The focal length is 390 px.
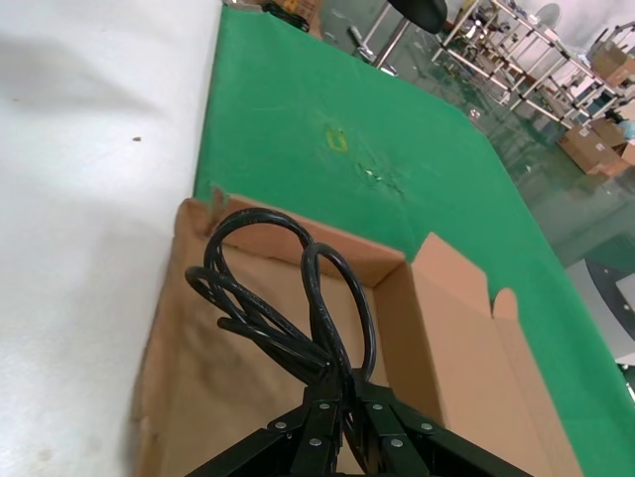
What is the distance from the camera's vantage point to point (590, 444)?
0.418 meters

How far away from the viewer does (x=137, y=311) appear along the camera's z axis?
0.890ft

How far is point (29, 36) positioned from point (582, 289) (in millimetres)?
2307

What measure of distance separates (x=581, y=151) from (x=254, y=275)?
16.337 feet

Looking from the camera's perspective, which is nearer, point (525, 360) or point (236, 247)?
point (236, 247)

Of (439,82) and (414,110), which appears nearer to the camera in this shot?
(414,110)

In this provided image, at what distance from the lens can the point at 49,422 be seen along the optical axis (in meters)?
0.212

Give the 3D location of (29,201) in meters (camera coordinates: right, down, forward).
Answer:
(-0.213, -0.029, 0.282)

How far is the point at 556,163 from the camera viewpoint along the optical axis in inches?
151.56

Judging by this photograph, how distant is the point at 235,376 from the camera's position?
27.1 centimetres

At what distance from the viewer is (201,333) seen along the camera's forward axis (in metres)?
0.275

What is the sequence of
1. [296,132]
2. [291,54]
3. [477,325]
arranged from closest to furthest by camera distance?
[477,325]
[296,132]
[291,54]

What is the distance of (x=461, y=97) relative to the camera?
3.738 meters

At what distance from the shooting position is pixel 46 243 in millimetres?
269

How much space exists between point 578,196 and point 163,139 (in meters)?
4.097

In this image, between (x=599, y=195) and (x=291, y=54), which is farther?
(x=599, y=195)

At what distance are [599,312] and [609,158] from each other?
3072 mm

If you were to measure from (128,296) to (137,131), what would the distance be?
0.181 m

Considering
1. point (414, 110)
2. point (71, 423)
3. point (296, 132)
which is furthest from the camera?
point (414, 110)

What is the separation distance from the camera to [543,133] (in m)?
4.278

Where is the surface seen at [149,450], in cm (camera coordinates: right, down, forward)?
(-8.4, 10.3, 18.9)

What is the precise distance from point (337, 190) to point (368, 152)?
12.2 centimetres

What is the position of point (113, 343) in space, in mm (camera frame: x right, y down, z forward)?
(-134, 67, 251)
